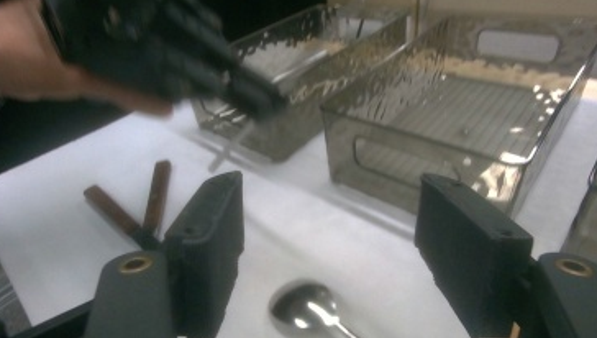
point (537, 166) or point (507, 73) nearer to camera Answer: point (537, 166)
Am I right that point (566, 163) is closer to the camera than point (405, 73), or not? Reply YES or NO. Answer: YES.
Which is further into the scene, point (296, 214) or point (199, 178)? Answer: point (199, 178)
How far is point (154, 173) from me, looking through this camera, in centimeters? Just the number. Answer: 37
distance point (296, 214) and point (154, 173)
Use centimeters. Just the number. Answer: 16
